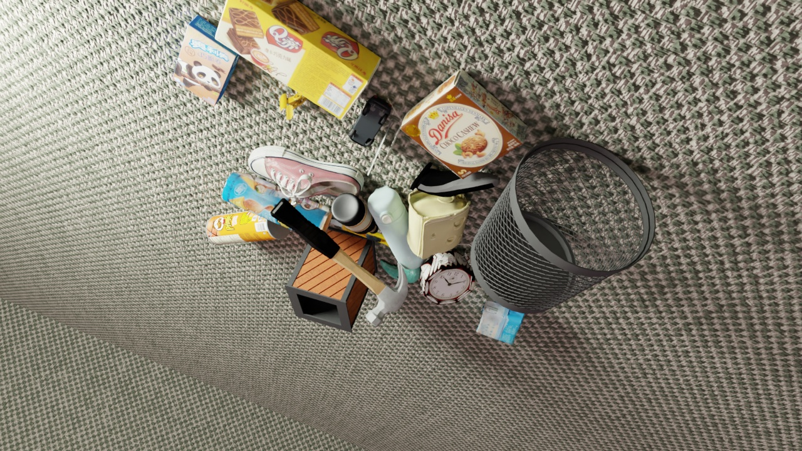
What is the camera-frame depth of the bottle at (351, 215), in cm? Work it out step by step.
Opposite edges: (334, 199), (377, 231)
True size across the view ≈ 10.8 cm
Size in the image = √((377 - 334)² + (231 - 199)²) = 54 px
Focal length ≈ 570 px
Depth = focal length × true size / size in the image = 570 × 10.8 / 54 = 114.0 cm
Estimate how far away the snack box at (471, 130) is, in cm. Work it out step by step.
Opposite edges: (426, 95), (499, 157)
True size across the view ≈ 15.1 cm
Size in the image = √((499 - 426)² + (157 - 95)²) = 96 px
Depth = focal length × true size / size in the image = 570 × 15.1 / 96 = 89.7 cm
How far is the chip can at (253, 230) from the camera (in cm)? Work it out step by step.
Opposite edges: (207, 235), (287, 228)
True size across the view ≈ 19.1 cm
Size in the image = √((287 - 207)² + (235 - 228)²) = 80 px
Depth = focal length × true size / size in the image = 570 × 19.1 / 80 = 136.1 cm
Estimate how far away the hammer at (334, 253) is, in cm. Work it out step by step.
Opposite edges: (282, 198), (386, 313)
True size across the view ≈ 31.2 cm
Size in the image = √((386 - 282)² + (313 - 198)²) = 155 px
Depth = focal length × true size / size in the image = 570 × 31.2 / 155 = 114.7 cm
